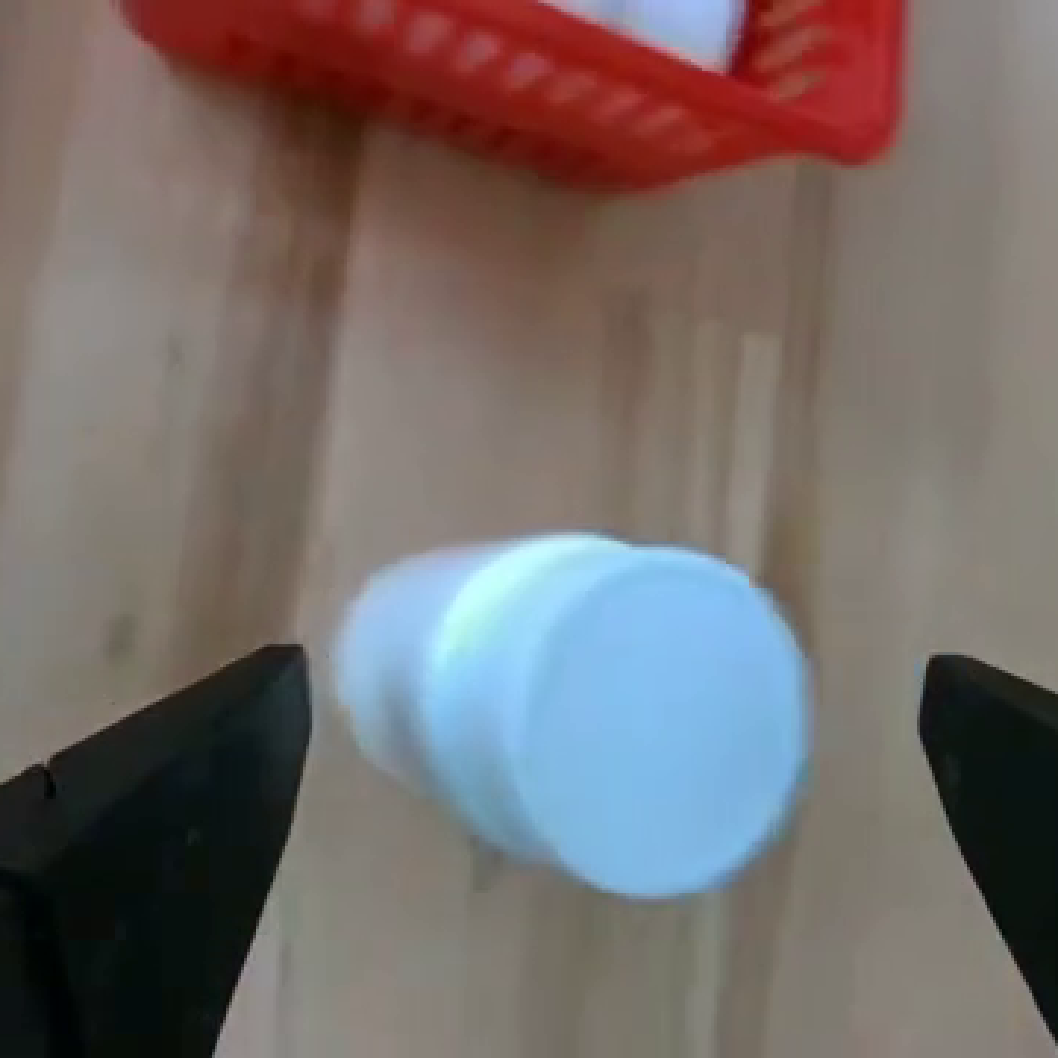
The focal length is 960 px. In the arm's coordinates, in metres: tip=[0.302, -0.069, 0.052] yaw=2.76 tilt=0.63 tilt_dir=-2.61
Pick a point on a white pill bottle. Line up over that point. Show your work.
White pill bottle: at (583, 706)
Where the gripper would land: (632, 704)
Error right in the image ~ -0.011 m
Error up in the image ~ 0.000 m
Image right, in the arm's axes = (cos(yaw), sin(yaw)) = (cos(2.76), sin(2.76)) = (-0.928, 0.372)
Image up, in the arm's axes = (-sin(yaw), cos(yaw)) = (-0.372, -0.928)
Move = error right * image right + error up * image up = -0.011 * (-0.928, 0.372) + 0.000 * (-0.372, -0.928) = (0.010, -0.004) m
Goal = tip + move = (0.302, -0.069) + (0.010, -0.004) = (0.312, -0.073) m
Length of the move = sqrt(0.010**2 + (-0.004)**2) = 0.011 m
Lined up before the move (within 0.02 m)? 0.011 < 0.02, so yes
